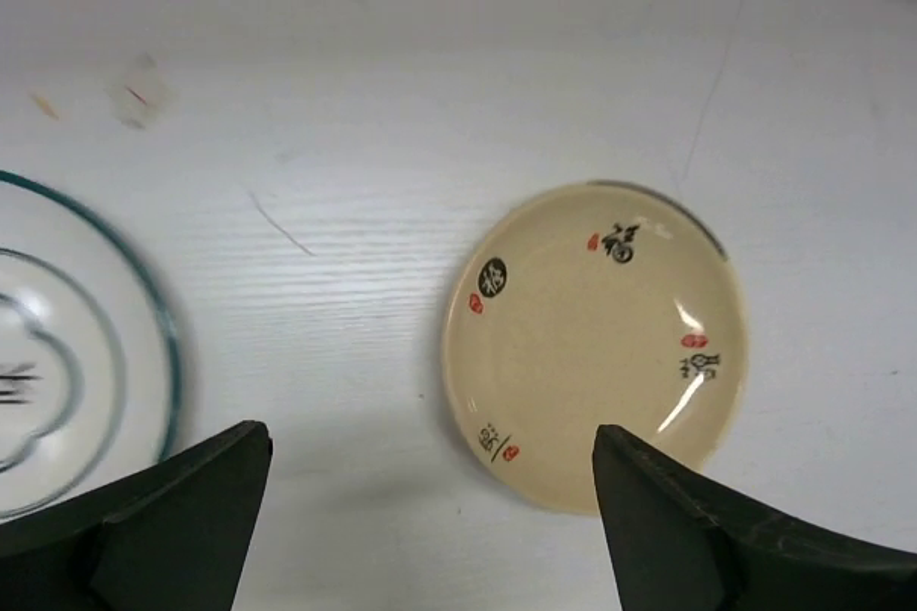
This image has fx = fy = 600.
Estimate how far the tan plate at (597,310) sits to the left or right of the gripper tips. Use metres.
Roughly 0.077 metres to the right.
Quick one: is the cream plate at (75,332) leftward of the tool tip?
Yes.
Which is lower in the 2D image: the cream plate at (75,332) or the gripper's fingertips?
In the 2D image, the gripper's fingertips appear lower than the cream plate at (75,332).
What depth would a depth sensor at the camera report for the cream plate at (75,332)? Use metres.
I'd say 0.252 metres.
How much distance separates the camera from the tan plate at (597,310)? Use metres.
I'd say 0.291 metres.
